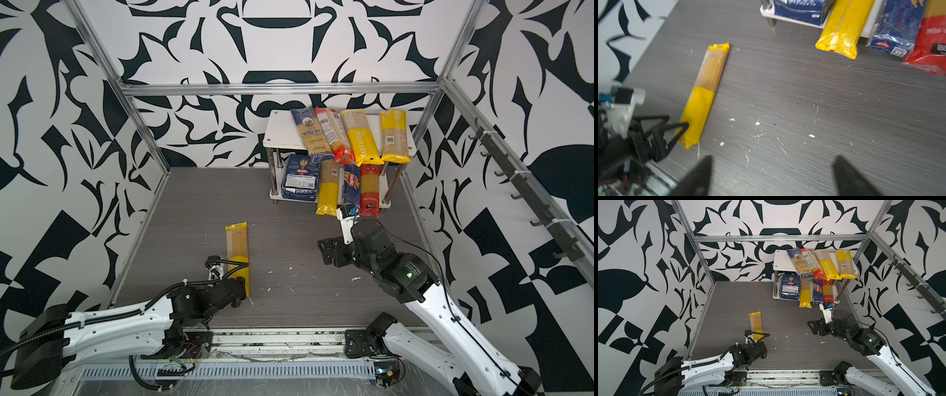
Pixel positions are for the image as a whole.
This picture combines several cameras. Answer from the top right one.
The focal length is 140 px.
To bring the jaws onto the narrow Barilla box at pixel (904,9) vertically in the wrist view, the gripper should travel 7.9 cm up.
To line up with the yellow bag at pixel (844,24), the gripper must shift right.
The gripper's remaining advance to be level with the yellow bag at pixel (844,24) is 25.8 cm.
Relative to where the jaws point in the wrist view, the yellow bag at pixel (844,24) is 5.1 cm up.
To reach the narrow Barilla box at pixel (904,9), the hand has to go right.
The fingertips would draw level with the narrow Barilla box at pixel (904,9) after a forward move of 23.6 cm.
